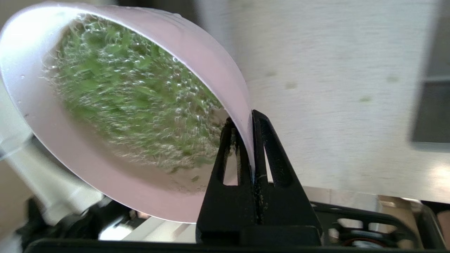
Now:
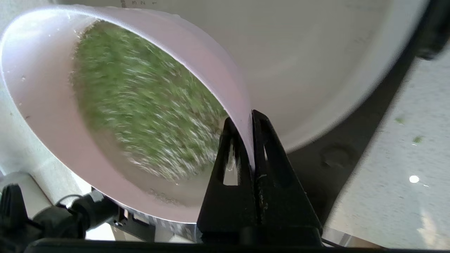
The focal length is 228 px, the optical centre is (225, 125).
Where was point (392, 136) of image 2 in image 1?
[265, 95]
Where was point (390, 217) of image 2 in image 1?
[299, 161]
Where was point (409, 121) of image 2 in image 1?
[268, 80]
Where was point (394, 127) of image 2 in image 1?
[262, 87]
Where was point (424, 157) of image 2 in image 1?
[293, 104]
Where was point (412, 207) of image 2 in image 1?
[308, 148]
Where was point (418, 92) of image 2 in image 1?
[262, 57]
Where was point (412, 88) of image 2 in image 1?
[257, 55]
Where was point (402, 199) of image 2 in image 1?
[298, 142]
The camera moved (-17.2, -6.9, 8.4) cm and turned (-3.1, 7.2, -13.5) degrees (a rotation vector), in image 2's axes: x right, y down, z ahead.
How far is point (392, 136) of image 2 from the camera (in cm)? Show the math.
In image 1: (265, 95)
Lens distortion: small
Without the rotation = (265, 95) rotated by (3.1, -7.2, 13.5) degrees = (244, 90)
Disparity in x = 244 - 392 = -148 px
Pixels from centre = 244 - 225 = 19 px
Depth = (focal length * move right - pixels from centre * move ahead) / disparity = (228 * (-17.2) - 19 * 8.4) / (-148) = (-3921.6 - 159.6) / (-148) = -4081.2 / (-148) = 27.6 cm
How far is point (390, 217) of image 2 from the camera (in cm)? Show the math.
In image 1: (299, 161)
Lens distortion: small
Without the rotation = (299, 161) rotated by (3.1, -7.2, 13.5) degrees = (260, 160)
Disparity in x = 260 - 390 = -130 px
Pixels from centre = 260 - 225 = 35 px
Depth = (focal length * move right - pixels from centre * move ahead) / disparity = (228 * (-17.2) - 35 * 8.4) / (-130) = (-3921.6 - 294) / (-130) = -4215.6 / (-130) = 32.4 cm
